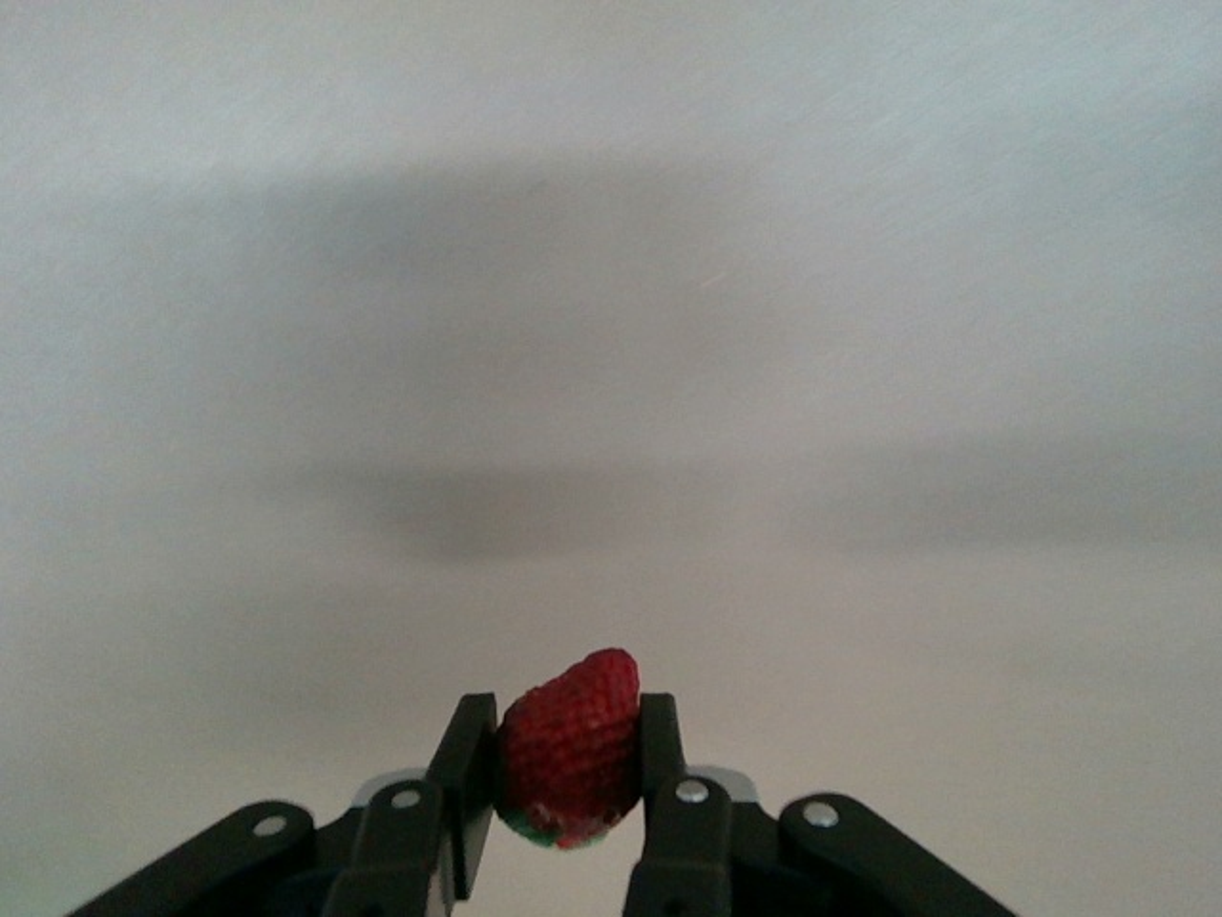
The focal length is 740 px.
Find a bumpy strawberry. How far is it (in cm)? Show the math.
Pixel: (566, 736)
Opposite edges: (568, 671), (568, 847)
Apparent span = 847 − 671 = 176 px
Real span ≈ 3.1 cm
Depth = focal length × real span ÷ apparent span = 740 × 3.1 ÷ 176 = 13.0 cm
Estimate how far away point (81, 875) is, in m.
0.388
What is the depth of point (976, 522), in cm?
26.1
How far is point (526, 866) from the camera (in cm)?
34.2
